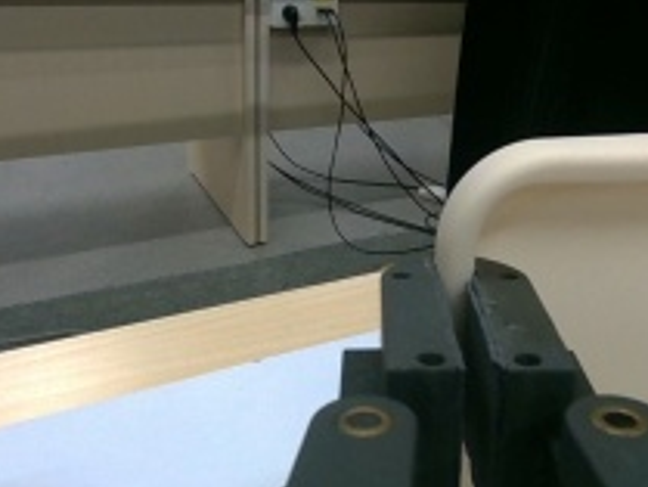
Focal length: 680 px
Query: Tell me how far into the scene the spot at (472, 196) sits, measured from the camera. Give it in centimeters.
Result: 11.1 centimeters
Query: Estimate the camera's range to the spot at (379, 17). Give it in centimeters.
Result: 172.4 centimeters
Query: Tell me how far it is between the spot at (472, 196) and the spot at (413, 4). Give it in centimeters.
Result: 176.4 centimeters
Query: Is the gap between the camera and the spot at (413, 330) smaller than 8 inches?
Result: yes
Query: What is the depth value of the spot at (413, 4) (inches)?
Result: 69.0 inches
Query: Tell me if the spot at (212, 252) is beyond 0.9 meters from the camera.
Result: yes
